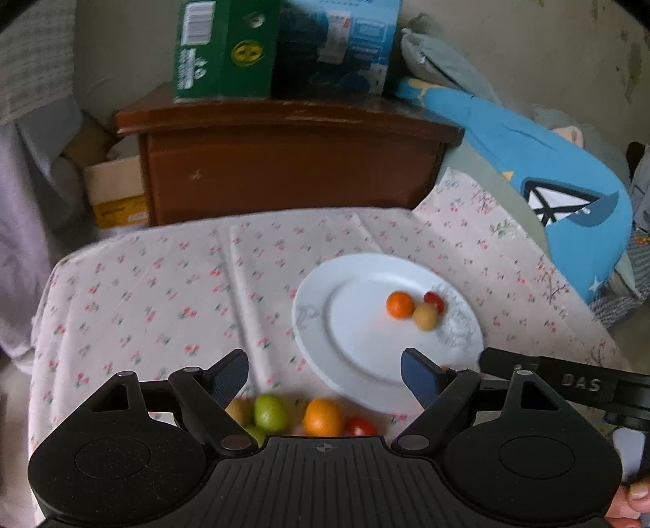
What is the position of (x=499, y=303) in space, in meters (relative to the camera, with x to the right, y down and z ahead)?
(0.236, 0.031, 0.365)

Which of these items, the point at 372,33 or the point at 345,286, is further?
the point at 372,33

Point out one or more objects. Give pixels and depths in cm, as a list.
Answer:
- cherry-print tablecloth (162, 284): 29.9 cm
- green fruit (269, 412): 20.1 cm
- orange mandarin (400, 305): 30.1 cm
- round white plate (336, 353): 26.5 cm

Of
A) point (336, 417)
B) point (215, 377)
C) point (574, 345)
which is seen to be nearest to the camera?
point (215, 377)

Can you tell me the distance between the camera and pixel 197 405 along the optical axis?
74 millimetres

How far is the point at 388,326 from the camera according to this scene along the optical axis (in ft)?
0.99

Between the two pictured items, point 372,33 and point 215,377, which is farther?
point 372,33

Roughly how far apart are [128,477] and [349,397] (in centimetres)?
20.4

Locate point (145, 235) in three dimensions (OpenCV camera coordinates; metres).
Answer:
(-0.237, -0.059, 0.345)

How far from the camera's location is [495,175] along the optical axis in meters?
0.37

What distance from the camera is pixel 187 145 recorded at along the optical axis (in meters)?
0.31

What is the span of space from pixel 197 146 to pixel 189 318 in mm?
206

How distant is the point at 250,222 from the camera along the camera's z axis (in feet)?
1.30

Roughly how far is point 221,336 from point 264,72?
286 millimetres

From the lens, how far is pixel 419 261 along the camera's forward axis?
40.2 cm

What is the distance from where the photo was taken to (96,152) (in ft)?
1.43

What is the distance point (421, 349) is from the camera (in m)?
0.29

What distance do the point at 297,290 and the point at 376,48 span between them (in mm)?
487
